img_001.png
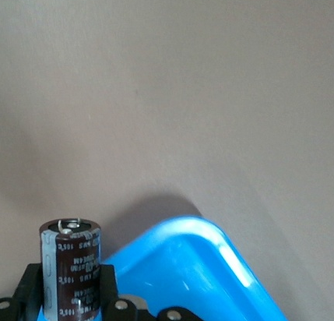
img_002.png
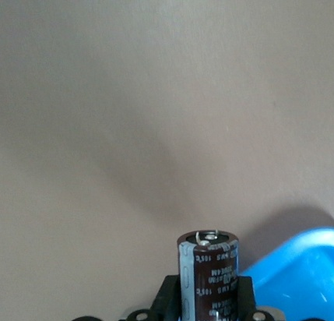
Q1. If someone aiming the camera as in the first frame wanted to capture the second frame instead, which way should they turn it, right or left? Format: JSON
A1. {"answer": "left"}

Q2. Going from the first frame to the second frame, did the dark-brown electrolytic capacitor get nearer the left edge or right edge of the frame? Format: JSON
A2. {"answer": "right edge"}

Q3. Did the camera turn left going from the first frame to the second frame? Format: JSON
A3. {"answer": "yes"}

